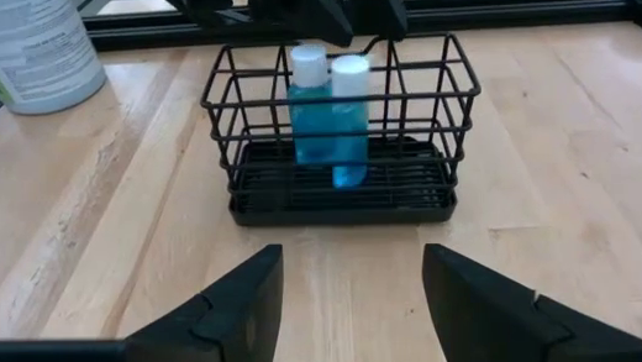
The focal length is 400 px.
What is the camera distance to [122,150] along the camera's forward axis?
35.5cm

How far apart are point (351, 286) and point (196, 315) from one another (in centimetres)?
18.6

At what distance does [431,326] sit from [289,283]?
0.284 feet

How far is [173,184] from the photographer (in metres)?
0.317

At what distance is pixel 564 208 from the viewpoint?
27.7cm

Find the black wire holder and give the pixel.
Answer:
[337, 134]

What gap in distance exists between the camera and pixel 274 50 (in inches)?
18.84

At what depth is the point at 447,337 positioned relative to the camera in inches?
3.54

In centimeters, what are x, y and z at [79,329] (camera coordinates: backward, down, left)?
(-22.9, 8.8, 14.3)

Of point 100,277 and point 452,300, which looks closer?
point 452,300

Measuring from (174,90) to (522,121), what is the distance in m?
0.345

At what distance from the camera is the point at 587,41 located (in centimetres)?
44.9

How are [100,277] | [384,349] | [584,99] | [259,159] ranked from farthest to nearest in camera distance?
[584,99] > [259,159] > [100,277] > [384,349]

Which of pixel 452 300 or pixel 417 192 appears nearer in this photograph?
pixel 452 300

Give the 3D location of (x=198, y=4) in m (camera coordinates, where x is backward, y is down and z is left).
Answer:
(-0.254, -0.112, 0.079)

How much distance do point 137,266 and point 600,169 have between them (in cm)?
34.3

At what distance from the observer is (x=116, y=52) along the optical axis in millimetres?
502

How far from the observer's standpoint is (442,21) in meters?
0.483
